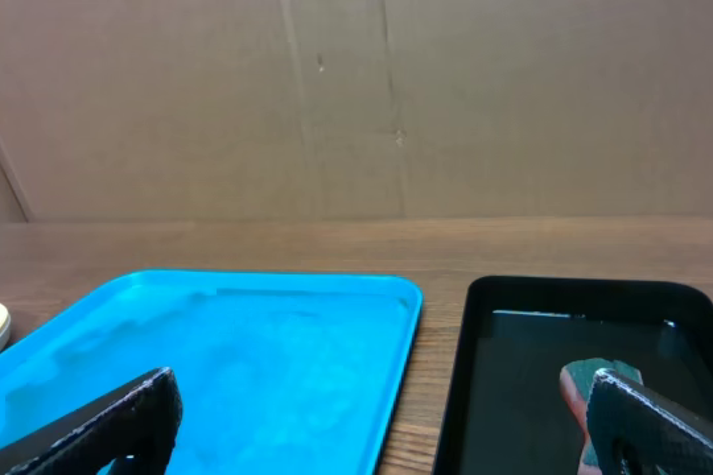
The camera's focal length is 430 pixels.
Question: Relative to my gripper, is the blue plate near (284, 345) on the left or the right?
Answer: left

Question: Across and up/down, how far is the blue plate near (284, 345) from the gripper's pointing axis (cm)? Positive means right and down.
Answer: (-9.5, 19.5)

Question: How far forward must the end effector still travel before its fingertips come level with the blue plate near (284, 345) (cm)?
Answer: 25.7

